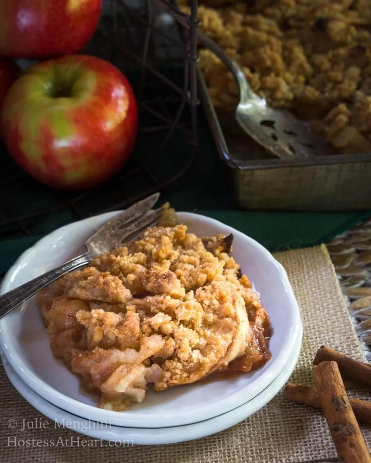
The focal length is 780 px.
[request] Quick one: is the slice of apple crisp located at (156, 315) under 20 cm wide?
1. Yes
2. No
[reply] 1.
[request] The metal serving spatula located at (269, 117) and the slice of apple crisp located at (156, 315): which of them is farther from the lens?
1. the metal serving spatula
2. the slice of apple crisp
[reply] 1.
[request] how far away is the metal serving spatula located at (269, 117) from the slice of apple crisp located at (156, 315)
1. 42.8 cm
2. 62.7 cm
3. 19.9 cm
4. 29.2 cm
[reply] 3.
